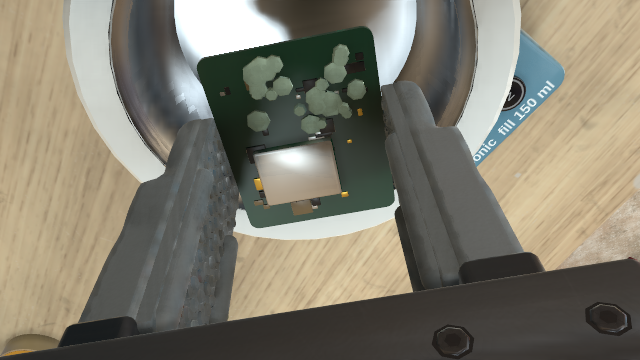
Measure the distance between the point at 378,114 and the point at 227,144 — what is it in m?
0.04

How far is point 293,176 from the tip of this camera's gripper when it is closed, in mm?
11

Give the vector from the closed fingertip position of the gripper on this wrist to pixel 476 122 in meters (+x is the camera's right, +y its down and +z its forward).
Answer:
(0.060, -0.009, 0.029)

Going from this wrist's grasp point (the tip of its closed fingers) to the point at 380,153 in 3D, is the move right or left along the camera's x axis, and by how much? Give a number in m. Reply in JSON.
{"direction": "right", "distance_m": 0.023}

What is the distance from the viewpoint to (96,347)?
7.0 cm

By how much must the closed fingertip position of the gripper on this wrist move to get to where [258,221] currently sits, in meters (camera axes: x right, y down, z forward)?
(-0.016, 0.025, 0.015)

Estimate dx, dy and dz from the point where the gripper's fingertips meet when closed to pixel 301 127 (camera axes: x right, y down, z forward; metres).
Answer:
(-0.001, -0.004, -0.005)

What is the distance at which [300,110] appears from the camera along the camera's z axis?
14.4 centimetres

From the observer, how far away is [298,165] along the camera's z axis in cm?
15.3

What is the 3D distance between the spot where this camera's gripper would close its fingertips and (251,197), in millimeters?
26

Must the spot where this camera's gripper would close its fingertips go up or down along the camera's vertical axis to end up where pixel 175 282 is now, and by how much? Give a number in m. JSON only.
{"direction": "down", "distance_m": 0.030}

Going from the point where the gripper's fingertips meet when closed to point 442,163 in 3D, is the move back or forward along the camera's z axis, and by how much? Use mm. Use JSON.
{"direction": "back", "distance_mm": 47}

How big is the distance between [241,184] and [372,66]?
0.179 ft

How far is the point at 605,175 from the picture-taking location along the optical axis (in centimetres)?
32.7

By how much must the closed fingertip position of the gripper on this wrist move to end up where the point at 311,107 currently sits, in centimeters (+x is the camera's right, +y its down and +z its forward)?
(0.2, -0.9, -0.9)

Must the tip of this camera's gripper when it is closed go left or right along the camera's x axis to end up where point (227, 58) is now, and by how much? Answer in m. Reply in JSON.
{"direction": "left", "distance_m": 0.020}

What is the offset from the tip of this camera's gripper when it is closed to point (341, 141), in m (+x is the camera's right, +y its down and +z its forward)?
(0.011, 0.000, -0.001)

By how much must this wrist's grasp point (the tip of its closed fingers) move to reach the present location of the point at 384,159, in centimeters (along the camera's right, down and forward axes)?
(2.4, 0.5, 0.3)

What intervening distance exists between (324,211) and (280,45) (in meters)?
0.06

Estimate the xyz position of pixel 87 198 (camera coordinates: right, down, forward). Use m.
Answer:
(-0.147, 0.012, 0.323)
